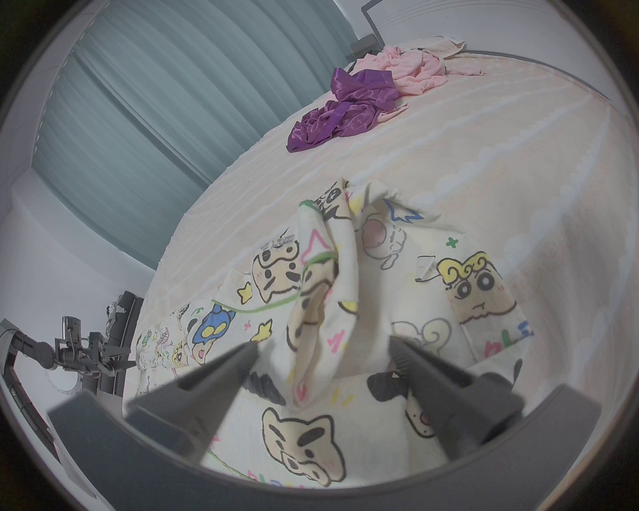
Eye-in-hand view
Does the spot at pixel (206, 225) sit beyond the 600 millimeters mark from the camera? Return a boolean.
false

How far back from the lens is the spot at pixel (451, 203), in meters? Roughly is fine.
About 0.11 meters.

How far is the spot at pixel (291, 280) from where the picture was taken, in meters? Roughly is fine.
About 0.11 meters from the camera.

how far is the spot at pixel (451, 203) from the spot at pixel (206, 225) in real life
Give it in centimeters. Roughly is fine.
I'd say 56 centimeters.

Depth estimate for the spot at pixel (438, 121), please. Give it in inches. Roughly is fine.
I'd estimate 6 inches.

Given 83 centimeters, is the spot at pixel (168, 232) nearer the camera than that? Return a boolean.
false

